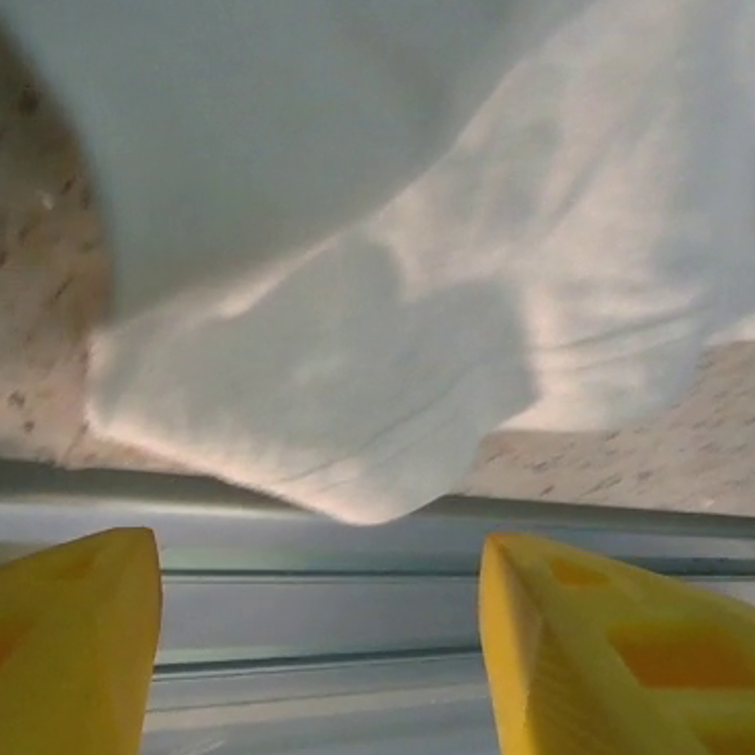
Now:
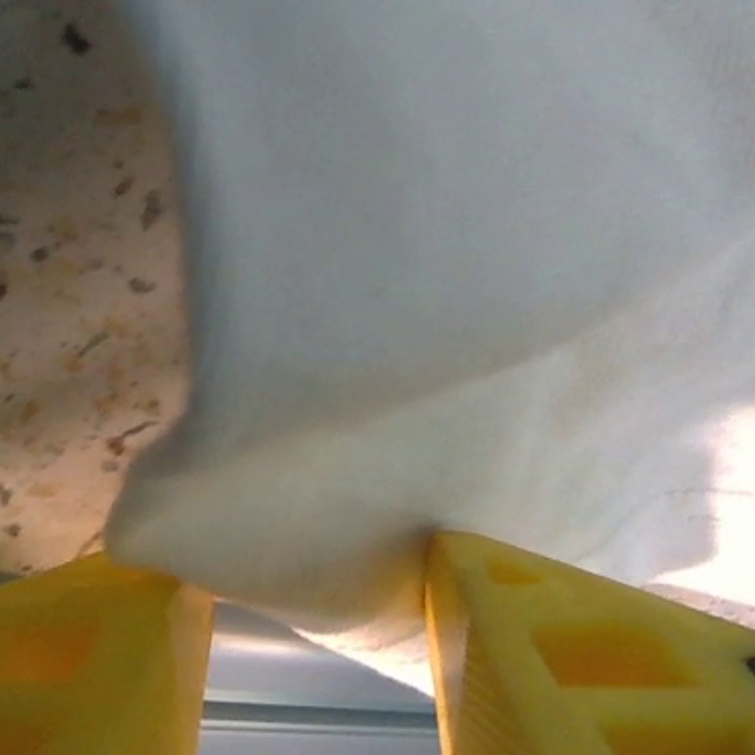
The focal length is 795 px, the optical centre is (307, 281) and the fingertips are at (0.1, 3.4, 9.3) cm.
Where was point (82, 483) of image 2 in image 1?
[68, 387]
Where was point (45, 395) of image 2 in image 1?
[38, 327]
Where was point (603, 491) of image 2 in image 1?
[431, 361]
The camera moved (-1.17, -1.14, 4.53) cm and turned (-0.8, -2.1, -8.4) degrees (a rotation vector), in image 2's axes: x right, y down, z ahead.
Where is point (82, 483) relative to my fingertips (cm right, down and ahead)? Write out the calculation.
Match in image 1: (68, 387)
Lens distortion: small
Without the rotation = (68, 387) rotated by (0.8, 2.1, 8.4) degrees = (88, 341)
Parallax in y = 341 - 483 = -142 px
Pixels from centre = 341 - 281 = 60 px
Depth = (focal length * move down - pixels from centre * move ahead) / parallax = (795 * (-1.14) - 60 * 4.53) / (-142) = (-906.3 - 271.8) / (-142) = -1178.1 / (-142) = 8.3 cm
Right of the camera = (x - centre x) * depth / focal length = (82 - 307) * 8.3 / 795 = -2.3 cm
Down from the camera = (y - centre y) * depth / focal length = (483 - 281) * 8.3 / 795 = 2.1 cm
Offset = (right, down, depth) - fingertips = (-2.3, 2.1, 8.3) - (0.1, 3.4, 9.3) = (-2.4, -1.3, -1.0) cm
Between the fingers? maybe
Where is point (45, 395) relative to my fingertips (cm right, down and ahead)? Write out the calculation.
Match in image 1: (38, 327)
Lens distortion: small
Without the rotation = (38, 327) rotated by (0.8, 2.1, 8.4) degrees = (67, 278)
Parallax in y = 278 - 395 = -117 px
Pixels from centre = 278 - 281 = -3 px
Depth = (focal length * move down - pixels from centre * move ahead) / parallax = (795 * (-1.14) - (-3) * 4.53) / (-117) = (-906.3 - (-13.59)) / (-117) = -892.71 / (-117) = 7.6 cm
Right of the camera = (x - centre x) * depth / focal length = (45 - 307) * 7.6 / 795 = -2.5 cm
Down from the camera = (y - centre y) * depth / focal length = (395 - 281) * 7.6 / 795 = 1.1 cm
Offset = (right, down, depth) - fingertips = (-2.5, 1.1, 7.6) - (0.1, 3.4, 9.3) = (-2.6, -2.3, -1.7) cm
Between the fingers? no
